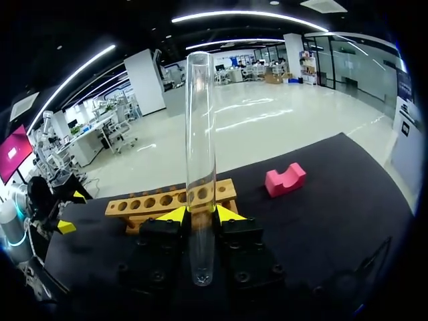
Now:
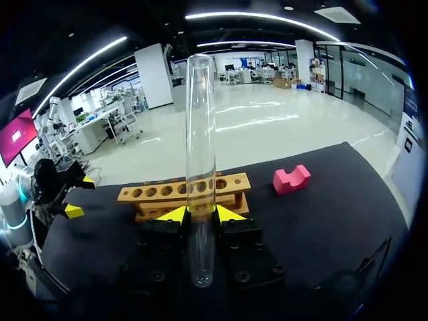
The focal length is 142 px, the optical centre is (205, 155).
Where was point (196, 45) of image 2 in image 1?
[185, 48]
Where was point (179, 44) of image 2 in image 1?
[168, 48]
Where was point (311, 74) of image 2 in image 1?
[302, 67]
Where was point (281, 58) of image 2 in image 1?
[271, 54]
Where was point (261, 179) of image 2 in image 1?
[252, 182]
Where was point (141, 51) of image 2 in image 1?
[131, 58]
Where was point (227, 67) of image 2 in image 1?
[217, 67]
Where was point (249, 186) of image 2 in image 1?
[234, 194]
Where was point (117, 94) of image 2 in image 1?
[109, 103]
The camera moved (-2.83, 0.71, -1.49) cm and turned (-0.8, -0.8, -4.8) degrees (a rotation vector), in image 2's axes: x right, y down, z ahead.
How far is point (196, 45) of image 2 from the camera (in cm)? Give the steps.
Match in image 1: (185, 48)
Lens distortion: too large to triangulate
Depth by eye ≈ 464.3 cm
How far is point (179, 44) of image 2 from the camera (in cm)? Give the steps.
Match in image 1: (168, 48)
Lens distortion: too large to triangulate
Depth by eye ≈ 395.5 cm
